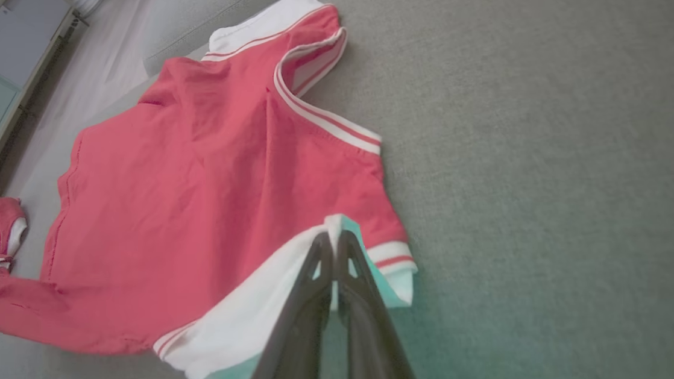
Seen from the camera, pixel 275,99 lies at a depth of 8.9 inches.
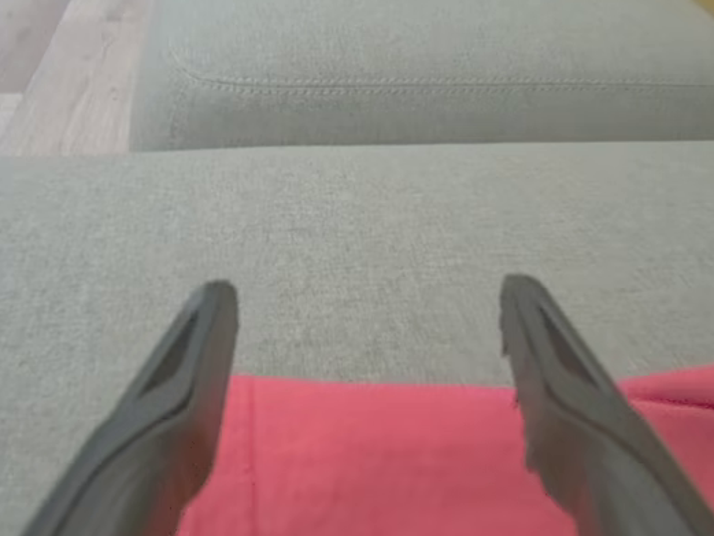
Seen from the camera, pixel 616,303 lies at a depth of 10.4 inches.
